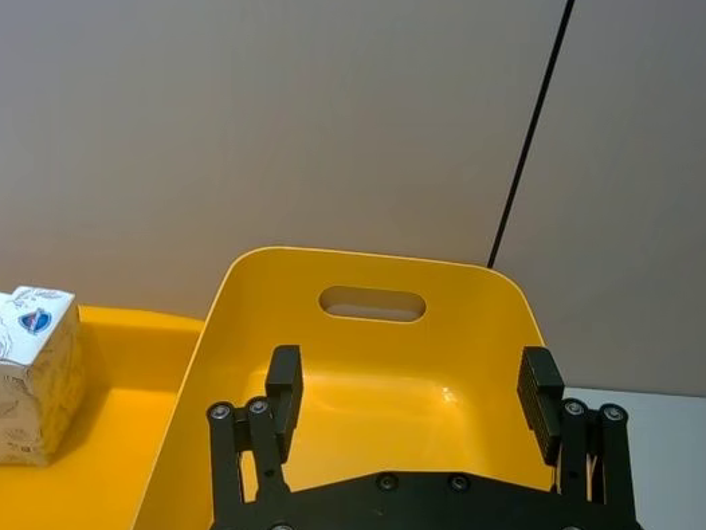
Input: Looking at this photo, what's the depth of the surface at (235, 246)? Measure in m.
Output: 0.377
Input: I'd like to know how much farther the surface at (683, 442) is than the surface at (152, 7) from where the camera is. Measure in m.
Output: 0.134
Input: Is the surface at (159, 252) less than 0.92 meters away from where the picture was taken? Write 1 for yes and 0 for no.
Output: 1
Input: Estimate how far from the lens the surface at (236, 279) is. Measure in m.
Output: 0.361
